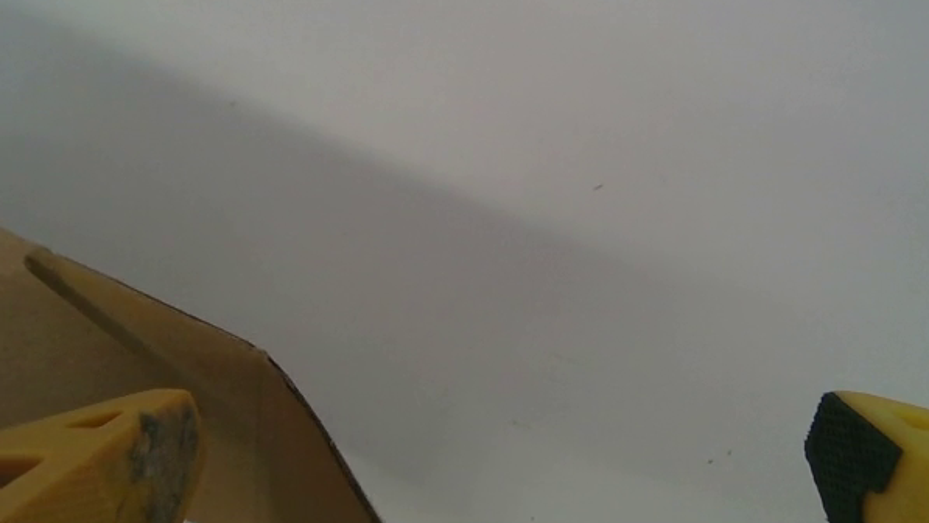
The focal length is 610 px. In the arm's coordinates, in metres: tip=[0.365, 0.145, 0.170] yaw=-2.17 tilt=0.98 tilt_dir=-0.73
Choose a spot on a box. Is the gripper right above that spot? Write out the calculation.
Box: pixel (282, 501)
Going straight down, the gripper lands at: (431, 493)
Offset right in the picture ≈ -0.053 m
Offset up in the picture ≈ -0.004 m
Picture right, in the arm's axes = (cos(yaw), sin(yaw)) = (cos(-2.17), sin(-2.17)) = (-0.564, -0.826)
Picture up, in the arm's axes = (-sin(yaw), cos(yaw)) = (0.826, -0.564)
Move = offset right * picture right + offset up * picture up = -0.053 * (-0.564, -0.826) + (-0.004) * (0.826, -0.564) = (0.027, 0.046) m
Goal = tip + move = (0.365, 0.145) + (0.027, 0.046) = (0.392, 0.191) m
Length of the move = sqrt(0.027^2 + 0.046^2) = 0.053 m
Lined up (within 0.02 m)? 0.053 >= 0.02, so no
